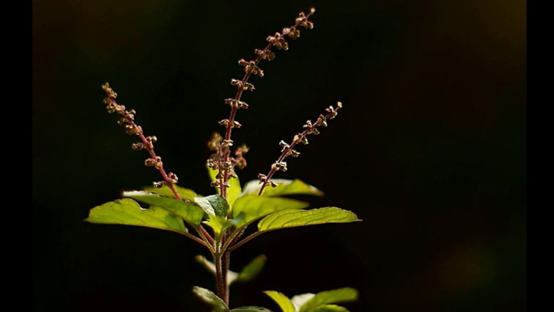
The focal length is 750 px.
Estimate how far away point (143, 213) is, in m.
0.292
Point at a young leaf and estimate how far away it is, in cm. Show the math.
Position in the image: (134, 216)
Edge pixels: (90, 210), (183, 223)
Span in pixels = sqrt((183 - 90)**2 + (223 - 210)**2) = 94 px
Physical span ~ 3.6 cm
Depth = focal length * physical span / span in pixels = 750 * 3.6 / 94 = 28.7 cm
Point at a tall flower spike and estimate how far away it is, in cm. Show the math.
Position in the image: (243, 86)
Edge pixels: (214, 184), (312, 8)
Span in pixels = sqrt((312 - 214)**2 + (184 - 8)**2) = 201 px
Physical span ~ 8.4 cm
Depth = focal length * physical span / span in pixels = 750 * 8.4 / 201 = 31.3 cm
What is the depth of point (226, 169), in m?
0.303
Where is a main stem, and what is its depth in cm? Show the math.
Position in the image: (222, 274)
Edge pixels: (221, 253), (225, 303)
Span in pixels = sqrt((225 - 221)**2 + (303 - 253)**2) = 50 px
Physical span ~ 2.1 cm
Depth = focal length * physical span / span in pixels = 750 * 2.1 / 50 = 31.5 cm
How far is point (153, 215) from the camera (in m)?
0.296
